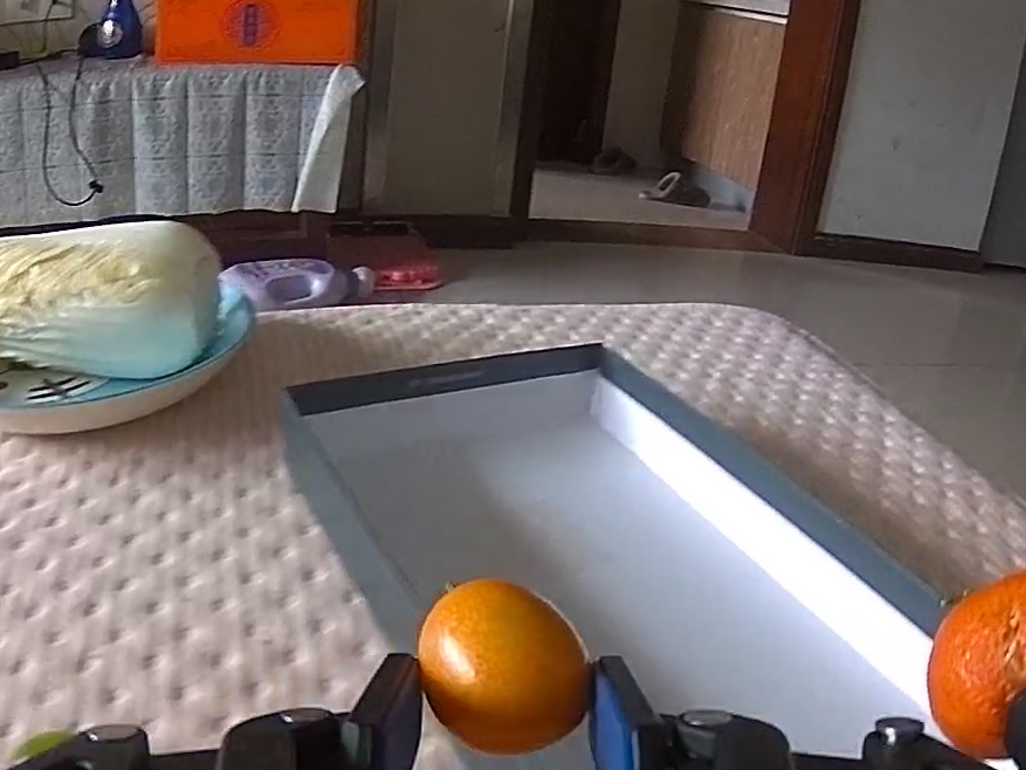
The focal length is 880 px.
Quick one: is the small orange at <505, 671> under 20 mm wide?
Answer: No.
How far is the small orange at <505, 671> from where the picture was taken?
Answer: About 145 mm.
